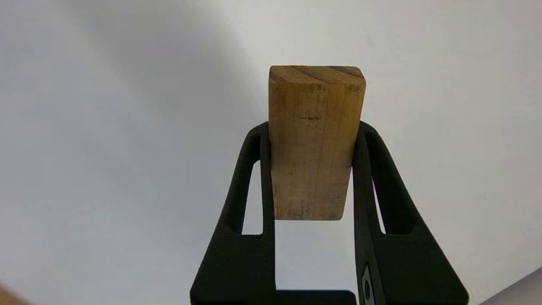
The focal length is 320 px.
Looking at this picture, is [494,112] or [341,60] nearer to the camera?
[341,60]

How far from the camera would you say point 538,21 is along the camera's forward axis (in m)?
0.315

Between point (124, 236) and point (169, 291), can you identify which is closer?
point (124, 236)

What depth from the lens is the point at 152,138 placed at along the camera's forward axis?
28.3cm

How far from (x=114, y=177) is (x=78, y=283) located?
0.120 m

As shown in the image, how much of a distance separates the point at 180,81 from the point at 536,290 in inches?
18.49

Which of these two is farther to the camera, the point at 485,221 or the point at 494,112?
the point at 485,221

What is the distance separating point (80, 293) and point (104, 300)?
24mm

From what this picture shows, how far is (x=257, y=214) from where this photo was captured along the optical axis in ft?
1.083

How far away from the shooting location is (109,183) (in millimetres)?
290

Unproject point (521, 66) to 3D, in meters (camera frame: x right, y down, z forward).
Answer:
(0.265, -0.091, 0.331)

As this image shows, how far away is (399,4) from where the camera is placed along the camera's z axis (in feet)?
0.929

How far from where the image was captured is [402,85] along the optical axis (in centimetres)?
31.2

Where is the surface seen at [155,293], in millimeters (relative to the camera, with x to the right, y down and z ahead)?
(-120, 147, 340)

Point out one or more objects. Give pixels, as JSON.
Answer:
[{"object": "rectangular building block", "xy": [314, 141]}]

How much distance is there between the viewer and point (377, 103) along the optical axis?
1.030ft

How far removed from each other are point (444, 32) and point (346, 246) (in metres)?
0.246

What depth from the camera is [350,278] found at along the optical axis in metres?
0.390
